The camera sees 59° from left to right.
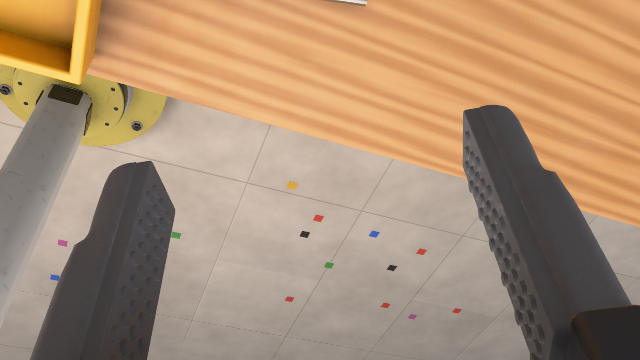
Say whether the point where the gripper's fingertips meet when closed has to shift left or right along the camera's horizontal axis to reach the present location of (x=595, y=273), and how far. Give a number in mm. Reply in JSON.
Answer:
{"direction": "right", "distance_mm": 44}

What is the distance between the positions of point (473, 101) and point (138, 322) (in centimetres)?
36.9

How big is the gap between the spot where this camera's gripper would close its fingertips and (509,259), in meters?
0.050

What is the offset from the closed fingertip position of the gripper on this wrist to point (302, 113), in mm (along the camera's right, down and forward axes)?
(-11, -47, 303)

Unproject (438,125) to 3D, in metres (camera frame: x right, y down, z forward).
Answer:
(0.093, -0.043, 0.447)

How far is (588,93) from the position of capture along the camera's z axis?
0.432m

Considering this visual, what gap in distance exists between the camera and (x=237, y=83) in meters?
0.412

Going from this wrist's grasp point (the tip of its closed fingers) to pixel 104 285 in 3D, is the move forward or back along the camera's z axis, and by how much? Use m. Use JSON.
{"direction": "back", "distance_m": 0.029}

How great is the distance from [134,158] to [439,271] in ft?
3.109

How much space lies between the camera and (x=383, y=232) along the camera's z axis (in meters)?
1.600

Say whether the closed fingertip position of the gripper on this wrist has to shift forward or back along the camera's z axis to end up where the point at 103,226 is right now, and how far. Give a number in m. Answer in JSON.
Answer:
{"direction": "back", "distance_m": 0.018}

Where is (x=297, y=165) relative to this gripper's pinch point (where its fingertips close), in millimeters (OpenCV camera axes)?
(-54, -32, 1287)

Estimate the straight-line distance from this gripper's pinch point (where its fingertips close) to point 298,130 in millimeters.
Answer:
316

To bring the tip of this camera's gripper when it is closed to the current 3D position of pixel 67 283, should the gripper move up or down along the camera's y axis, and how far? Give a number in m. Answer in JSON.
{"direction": "down", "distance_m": 0.023}

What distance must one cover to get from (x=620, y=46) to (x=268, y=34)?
0.251 meters

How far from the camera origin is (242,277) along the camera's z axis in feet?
5.599

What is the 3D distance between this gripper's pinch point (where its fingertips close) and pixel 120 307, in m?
0.052

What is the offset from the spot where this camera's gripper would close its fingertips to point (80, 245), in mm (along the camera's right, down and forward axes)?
(-44, 17, -21)

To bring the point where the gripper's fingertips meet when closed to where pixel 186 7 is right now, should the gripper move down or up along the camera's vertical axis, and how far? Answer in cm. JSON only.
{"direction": "up", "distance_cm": 10.9}

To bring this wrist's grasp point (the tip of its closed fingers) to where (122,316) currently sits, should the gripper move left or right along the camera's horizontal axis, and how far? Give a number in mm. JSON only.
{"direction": "left", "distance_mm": 33}
